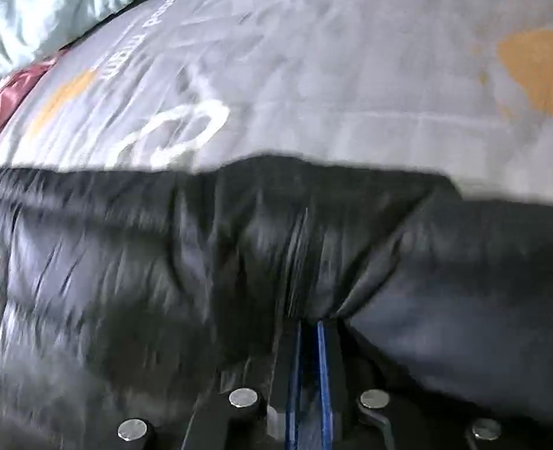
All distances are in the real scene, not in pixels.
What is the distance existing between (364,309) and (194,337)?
0.06 meters

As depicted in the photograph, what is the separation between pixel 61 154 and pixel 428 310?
1.232 feet

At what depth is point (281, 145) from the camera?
0.750ft

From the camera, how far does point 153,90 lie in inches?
13.22

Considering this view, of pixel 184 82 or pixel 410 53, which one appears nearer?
pixel 410 53

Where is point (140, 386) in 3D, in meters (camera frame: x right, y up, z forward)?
(-0.054, -0.062, 0.124)

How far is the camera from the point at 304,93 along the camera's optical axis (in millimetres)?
249

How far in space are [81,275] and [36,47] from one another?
1.937 ft

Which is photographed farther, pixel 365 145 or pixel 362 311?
pixel 365 145

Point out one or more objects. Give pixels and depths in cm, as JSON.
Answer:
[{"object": "grey printed bedsheet", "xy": [371, 72], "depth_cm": 23.7}, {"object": "jacket", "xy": [77, 261], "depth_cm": 14.7}]

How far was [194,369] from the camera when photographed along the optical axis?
0.12 m

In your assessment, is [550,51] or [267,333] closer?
[267,333]

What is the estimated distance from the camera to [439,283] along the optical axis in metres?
0.10

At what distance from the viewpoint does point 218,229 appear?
0.14 m

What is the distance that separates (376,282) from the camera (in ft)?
0.38

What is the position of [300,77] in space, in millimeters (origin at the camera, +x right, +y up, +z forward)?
(17, 114, 262)

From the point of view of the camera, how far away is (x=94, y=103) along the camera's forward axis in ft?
1.21

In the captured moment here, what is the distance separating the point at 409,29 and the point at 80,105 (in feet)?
1.23
